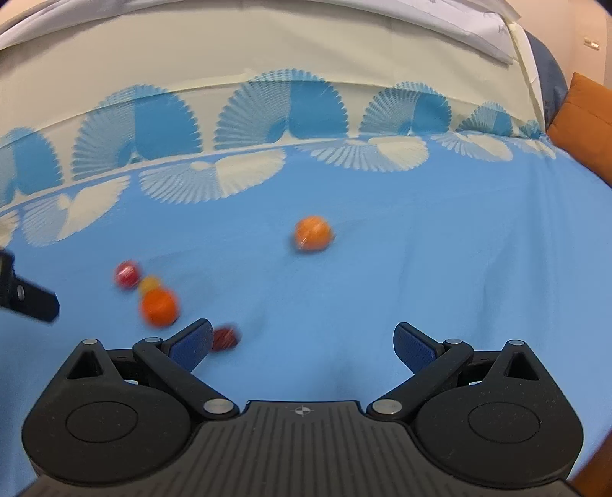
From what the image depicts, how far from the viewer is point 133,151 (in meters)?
0.44

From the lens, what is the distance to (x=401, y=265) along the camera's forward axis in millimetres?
291

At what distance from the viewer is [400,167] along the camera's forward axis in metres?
0.46

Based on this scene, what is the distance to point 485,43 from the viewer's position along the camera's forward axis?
48.1 cm

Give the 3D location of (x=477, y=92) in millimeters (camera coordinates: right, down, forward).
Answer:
(468, -443, 570)

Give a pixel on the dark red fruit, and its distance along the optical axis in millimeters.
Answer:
(226, 338), 216 millimeters

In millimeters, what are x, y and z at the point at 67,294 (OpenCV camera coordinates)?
(-294, 47, 262)

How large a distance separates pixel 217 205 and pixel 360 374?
291 mm

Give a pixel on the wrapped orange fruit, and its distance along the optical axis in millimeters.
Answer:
(313,233), 298 millimeters

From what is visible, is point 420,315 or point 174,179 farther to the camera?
point 174,179

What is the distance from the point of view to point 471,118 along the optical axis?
0.60 m

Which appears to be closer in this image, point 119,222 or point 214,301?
point 214,301

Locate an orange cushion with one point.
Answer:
(585,122)

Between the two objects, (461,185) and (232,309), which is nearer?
(232,309)

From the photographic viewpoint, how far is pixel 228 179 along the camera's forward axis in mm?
436

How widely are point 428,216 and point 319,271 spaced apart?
0.18m

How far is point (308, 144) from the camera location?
1.735 feet

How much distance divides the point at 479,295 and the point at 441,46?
618 mm

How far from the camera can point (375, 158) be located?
48.1 centimetres

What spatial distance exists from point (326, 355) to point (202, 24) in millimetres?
561
